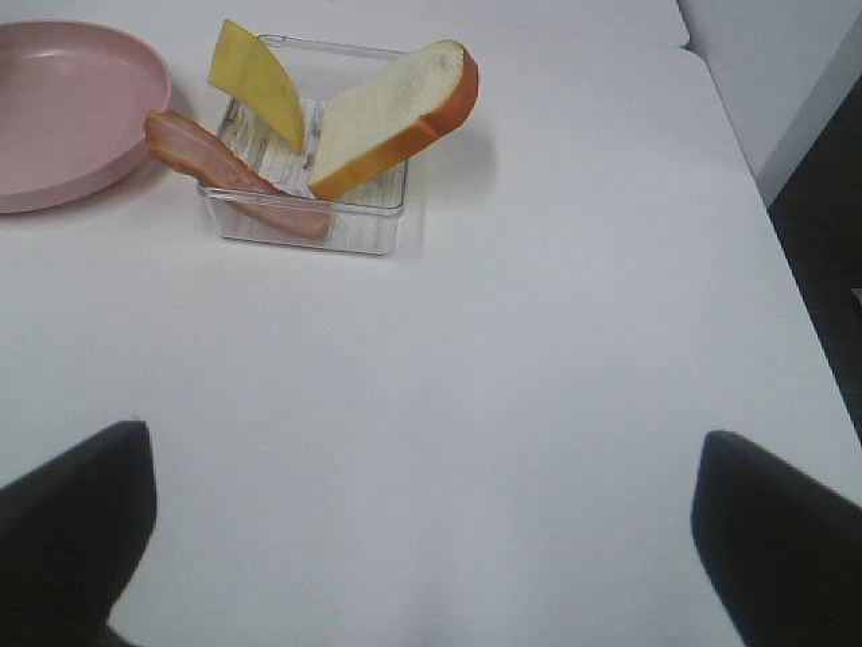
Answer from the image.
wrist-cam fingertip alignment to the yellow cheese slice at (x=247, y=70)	12.4cm left / 5.2cm up
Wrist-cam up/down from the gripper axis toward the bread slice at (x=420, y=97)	up
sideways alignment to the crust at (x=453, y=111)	2.1cm right
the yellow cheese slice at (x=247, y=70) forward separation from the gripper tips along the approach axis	41.9cm
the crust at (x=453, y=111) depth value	42.6cm
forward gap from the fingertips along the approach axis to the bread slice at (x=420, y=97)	36.1cm
